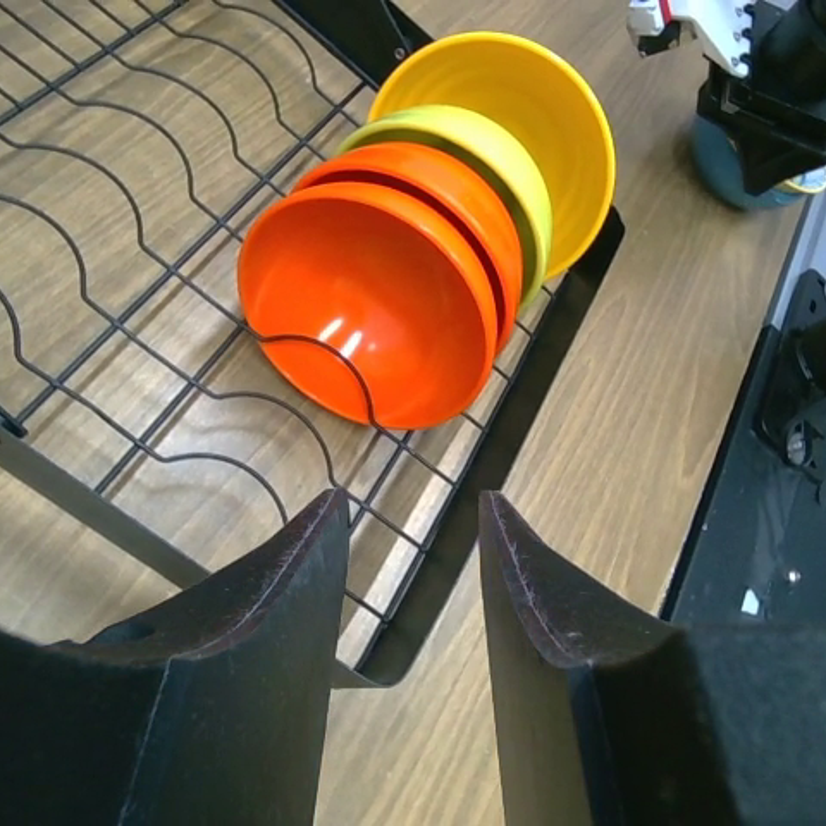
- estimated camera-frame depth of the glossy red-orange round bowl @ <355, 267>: 11 in
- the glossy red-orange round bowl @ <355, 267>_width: 4 in
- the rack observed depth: 12 in
